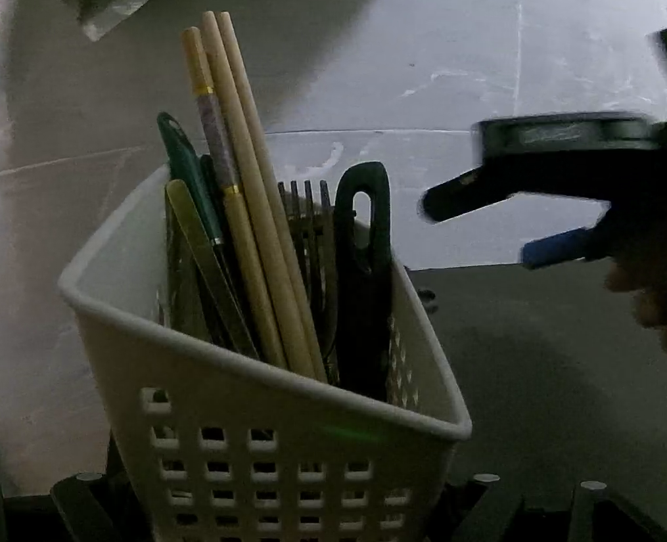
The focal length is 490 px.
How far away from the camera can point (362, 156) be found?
1.397 feet

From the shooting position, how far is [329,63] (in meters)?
0.384

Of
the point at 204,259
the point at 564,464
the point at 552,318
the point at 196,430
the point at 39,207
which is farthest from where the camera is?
the point at 552,318

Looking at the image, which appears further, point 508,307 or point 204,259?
point 508,307

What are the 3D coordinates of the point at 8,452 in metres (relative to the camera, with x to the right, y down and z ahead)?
(-0.381, 0.205, 0.455)

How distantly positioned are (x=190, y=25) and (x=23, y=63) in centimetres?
13.8

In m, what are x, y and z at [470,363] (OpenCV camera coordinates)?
(0.102, 0.066, 0.347)

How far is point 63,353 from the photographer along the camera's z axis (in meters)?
0.426

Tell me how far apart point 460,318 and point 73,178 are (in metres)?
0.345

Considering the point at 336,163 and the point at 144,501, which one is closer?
the point at 144,501

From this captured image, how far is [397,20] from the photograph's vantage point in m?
0.380

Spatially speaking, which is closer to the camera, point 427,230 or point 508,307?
point 508,307

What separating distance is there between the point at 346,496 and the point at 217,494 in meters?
0.027

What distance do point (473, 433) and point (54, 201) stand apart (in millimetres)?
371

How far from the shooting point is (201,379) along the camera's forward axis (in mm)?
80

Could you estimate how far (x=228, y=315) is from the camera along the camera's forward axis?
144 mm

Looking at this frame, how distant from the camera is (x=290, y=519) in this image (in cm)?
9.3

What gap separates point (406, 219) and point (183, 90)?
23.2 cm

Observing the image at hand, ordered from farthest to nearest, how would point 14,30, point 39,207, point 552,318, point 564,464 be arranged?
point 552,318 → point 39,207 → point 14,30 → point 564,464

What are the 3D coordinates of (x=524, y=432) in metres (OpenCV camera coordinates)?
(0.123, 0.098, 0.282)

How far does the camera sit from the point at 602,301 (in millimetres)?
443

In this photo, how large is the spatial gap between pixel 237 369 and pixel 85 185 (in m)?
0.360

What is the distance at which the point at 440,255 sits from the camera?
48.8 centimetres
